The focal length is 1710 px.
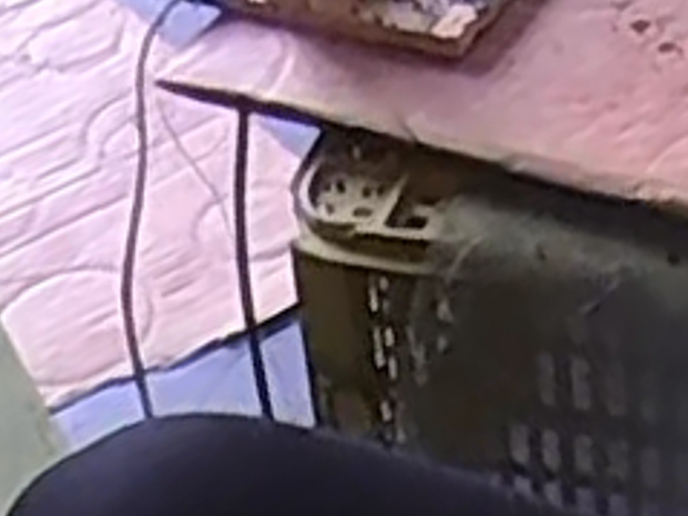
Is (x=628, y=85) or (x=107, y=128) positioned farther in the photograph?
(x=107, y=128)

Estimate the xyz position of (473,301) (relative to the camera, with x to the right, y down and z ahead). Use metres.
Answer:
(0.060, 0.020, 0.795)

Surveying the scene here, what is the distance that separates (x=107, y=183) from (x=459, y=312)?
1.999 feet

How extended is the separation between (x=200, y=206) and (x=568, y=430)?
0.549 m

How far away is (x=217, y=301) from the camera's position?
1.229 m

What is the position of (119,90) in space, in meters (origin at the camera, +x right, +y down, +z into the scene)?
(-0.189, -0.141, 1.436)

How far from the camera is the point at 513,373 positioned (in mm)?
822

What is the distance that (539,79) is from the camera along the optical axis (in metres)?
0.834

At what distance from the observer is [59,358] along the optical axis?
3.942 feet

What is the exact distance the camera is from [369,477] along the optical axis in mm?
500

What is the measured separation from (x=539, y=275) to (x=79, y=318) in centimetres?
53.1

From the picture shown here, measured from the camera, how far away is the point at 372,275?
0.791m

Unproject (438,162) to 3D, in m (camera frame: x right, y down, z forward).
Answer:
(0.045, -0.045, 0.811)

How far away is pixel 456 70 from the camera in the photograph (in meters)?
0.843

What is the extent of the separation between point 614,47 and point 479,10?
0.237 feet

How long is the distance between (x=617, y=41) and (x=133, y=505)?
0.439 metres

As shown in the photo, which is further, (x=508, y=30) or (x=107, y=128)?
(x=107, y=128)

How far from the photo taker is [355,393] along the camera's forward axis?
863mm

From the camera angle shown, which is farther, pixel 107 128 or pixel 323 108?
pixel 107 128

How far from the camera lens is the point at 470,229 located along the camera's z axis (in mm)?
782

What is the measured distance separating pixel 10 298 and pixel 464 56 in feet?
1.720
